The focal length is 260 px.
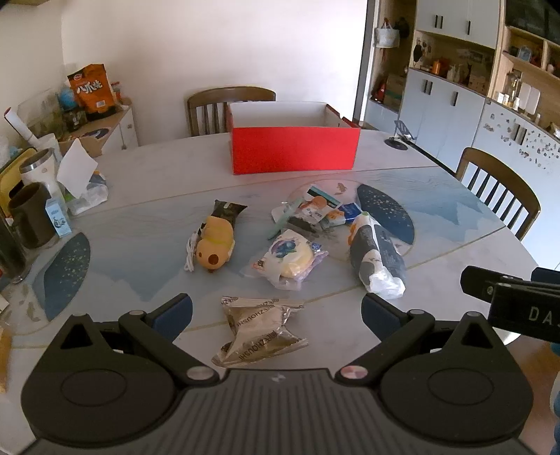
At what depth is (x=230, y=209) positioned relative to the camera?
39.0 cm

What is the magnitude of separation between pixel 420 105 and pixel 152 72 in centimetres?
231.6

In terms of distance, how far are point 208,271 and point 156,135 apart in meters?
1.12

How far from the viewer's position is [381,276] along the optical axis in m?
0.26

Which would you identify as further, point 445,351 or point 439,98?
point 439,98

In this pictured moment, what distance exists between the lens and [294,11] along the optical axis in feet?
3.05

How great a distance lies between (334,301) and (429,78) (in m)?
2.54

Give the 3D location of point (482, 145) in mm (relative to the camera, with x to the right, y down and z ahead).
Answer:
(1646, -690, 1531)

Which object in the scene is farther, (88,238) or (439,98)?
(439,98)

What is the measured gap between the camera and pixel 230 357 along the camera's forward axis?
0.719 feet

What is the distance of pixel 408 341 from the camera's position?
0.07m

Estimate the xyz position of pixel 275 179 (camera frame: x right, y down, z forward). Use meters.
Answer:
(-0.002, -0.104, 0.513)

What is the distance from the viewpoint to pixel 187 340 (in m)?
0.26

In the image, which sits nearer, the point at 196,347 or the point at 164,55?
the point at 196,347

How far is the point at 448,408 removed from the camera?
0.04m

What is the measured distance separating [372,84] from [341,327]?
3190 millimetres

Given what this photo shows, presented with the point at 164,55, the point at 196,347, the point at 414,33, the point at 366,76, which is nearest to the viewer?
the point at 196,347

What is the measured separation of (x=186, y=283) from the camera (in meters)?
0.32

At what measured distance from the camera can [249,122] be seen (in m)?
0.63

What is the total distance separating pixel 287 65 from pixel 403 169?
2.976 ft

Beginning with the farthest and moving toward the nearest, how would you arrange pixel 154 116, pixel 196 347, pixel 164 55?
1. pixel 154 116
2. pixel 164 55
3. pixel 196 347

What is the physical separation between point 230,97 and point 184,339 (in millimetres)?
1158

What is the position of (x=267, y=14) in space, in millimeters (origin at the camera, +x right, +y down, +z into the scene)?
(-46, -1025, 914)
